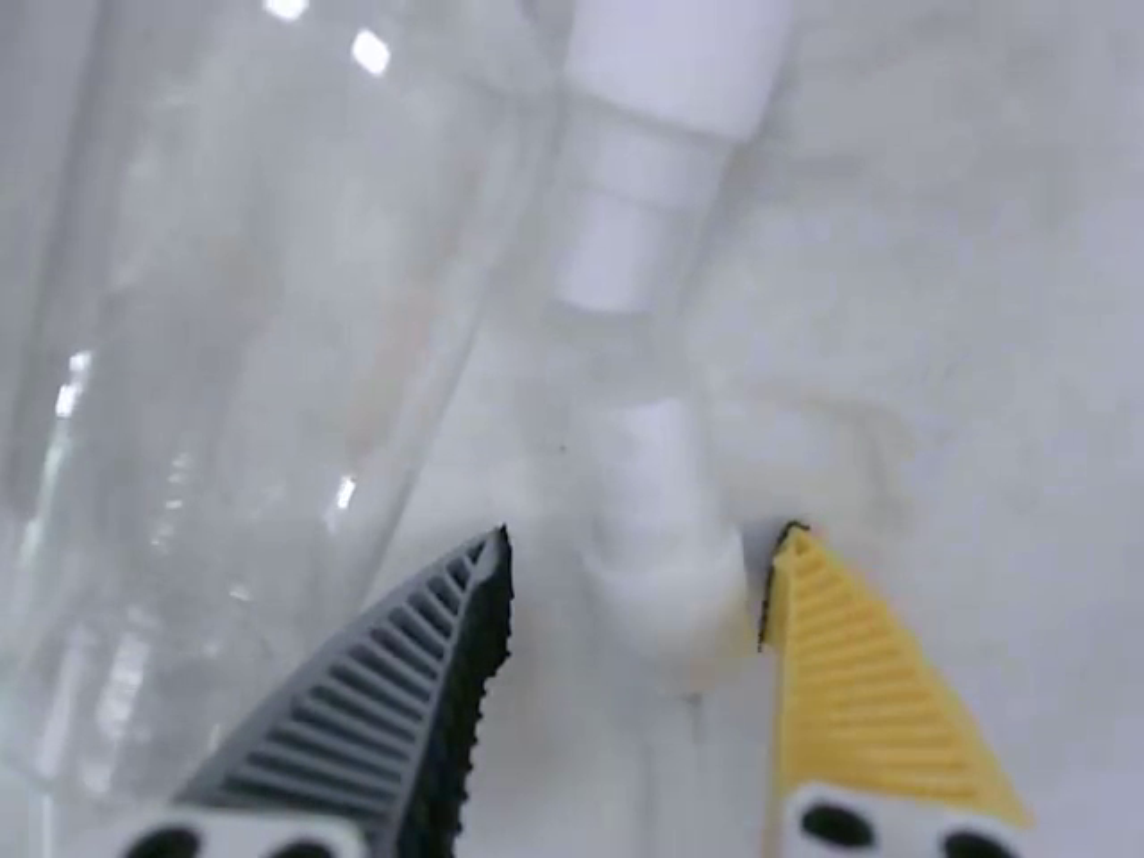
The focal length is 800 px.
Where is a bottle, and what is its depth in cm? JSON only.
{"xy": [295, 192], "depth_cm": 12.5}
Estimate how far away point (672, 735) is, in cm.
15.1
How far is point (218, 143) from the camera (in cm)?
12.3
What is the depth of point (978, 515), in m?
0.13
